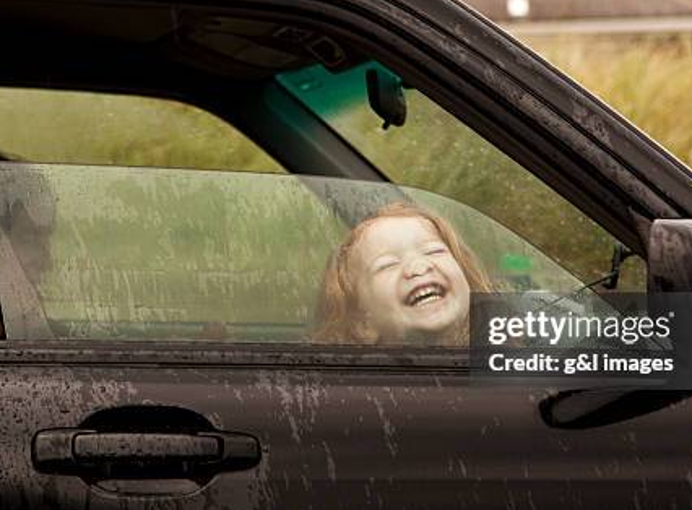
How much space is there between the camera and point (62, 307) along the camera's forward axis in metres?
2.62

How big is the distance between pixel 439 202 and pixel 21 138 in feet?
2.16

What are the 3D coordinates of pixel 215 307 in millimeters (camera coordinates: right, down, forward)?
(-181, 73, 2654)

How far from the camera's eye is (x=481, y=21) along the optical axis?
2.60 m

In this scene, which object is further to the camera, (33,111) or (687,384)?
(33,111)

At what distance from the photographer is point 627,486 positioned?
247 cm

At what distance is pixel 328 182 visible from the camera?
110 inches

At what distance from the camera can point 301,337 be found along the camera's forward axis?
2.63 m

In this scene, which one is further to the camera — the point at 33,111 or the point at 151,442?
the point at 33,111

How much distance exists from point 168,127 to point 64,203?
61cm

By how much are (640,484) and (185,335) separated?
0.64 m

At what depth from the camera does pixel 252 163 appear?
3.24 meters

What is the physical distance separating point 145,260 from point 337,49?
431 millimetres

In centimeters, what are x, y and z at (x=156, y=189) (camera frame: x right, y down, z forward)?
(-27, -9, 272)

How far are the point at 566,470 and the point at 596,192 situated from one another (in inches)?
15.1

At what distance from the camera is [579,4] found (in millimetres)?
40046

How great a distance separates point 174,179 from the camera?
2.75m

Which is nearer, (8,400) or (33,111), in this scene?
(8,400)

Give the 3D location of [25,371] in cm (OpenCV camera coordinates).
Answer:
(-41, 15, 248)

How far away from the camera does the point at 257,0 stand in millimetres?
2623

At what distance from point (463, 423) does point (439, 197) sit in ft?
1.30
